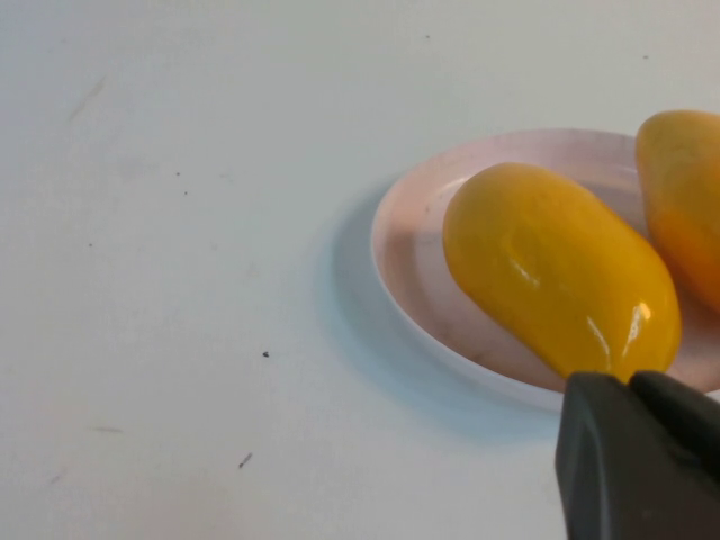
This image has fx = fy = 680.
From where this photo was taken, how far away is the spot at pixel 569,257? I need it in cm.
24.2 cm

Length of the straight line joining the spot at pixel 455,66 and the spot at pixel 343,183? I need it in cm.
15.5 cm

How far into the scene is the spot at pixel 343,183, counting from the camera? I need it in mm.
381 mm

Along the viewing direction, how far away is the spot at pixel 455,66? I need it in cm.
47.8 cm

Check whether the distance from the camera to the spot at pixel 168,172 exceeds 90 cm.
nope

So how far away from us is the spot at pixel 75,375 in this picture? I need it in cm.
28.9 cm

